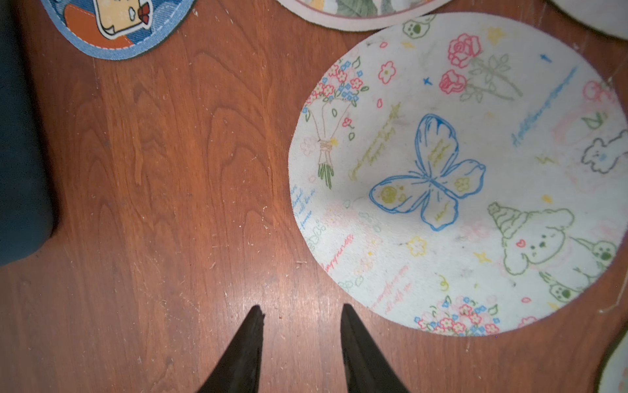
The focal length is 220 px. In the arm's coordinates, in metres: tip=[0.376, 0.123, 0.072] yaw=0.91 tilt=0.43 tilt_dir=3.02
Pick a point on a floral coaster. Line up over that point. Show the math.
Floral coaster: pixel (459, 159)
Where the gripper would land: (325, 263)
Error right in the picture ≈ 0.076 m
Error up in the picture ≈ 0.067 m
Picture right, in the arm's axes = (cos(yaw), sin(yaw)) = (cos(0.91), sin(0.91)) = (0.614, 0.790)
Picture up, in the arm's axes = (-sin(yaw), cos(yaw)) = (-0.790, 0.614)
Move = error right × picture right + error up × picture up = 0.076 × (0.614, 0.790) + 0.067 × (-0.790, 0.614) = (-0.006, 0.101) m
Target = tip + move = (0.376, 0.123) + (-0.006, 0.101) = (0.370, 0.224) m
Length of the move = √((-0.006)² + 0.101²) = 0.101 m
Lined up to begin with (within 0.02 m)? 0.101 ≥ 0.02, so no
